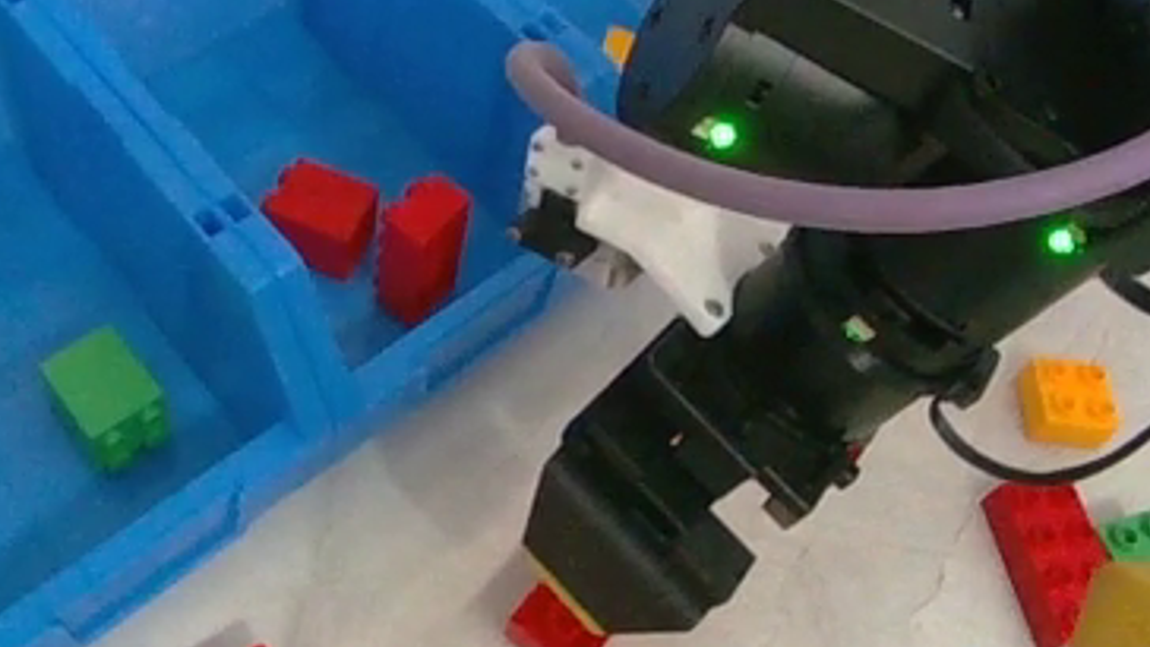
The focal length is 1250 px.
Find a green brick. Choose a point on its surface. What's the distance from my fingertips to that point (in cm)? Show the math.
Where the fingertips would meet: pixel (448, 637), depth ≈ 9.3 cm
Green brick: pixel (108, 392), depth ≈ 46.5 cm
Ahead = object depth − fingertip depth = 46.5 − 9.3 = 37.2 cm
Right of the fingertips ≈ -12.4 cm
Down from the fingertips ≈ 4.9 cm
Total distance = √(ahead² + right² + down²) = √(37.2² + (-12.4)² + 4.9²) = 39.5 cm
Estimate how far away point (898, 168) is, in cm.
27.9
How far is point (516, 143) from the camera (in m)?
0.523
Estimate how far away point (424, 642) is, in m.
0.452
